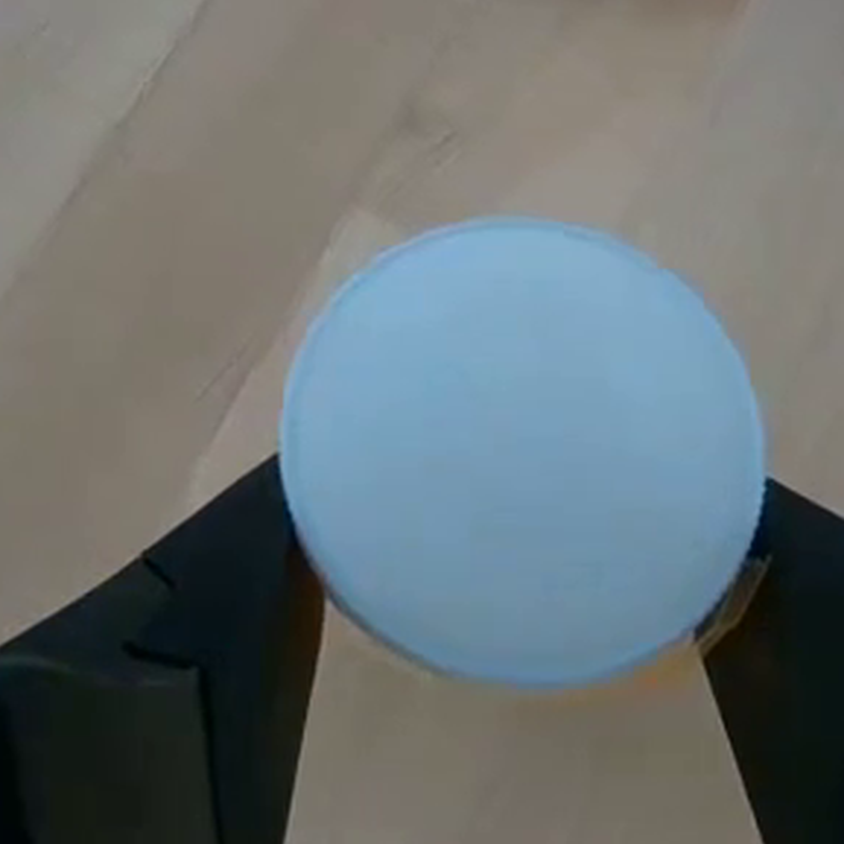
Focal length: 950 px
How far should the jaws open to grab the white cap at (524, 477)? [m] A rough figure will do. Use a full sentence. The real width of the white cap at (524, 477) is roughly 0.04 meters.
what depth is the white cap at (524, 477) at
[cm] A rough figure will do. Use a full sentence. The white cap at (524, 477) is at a depth of 9 centimeters.
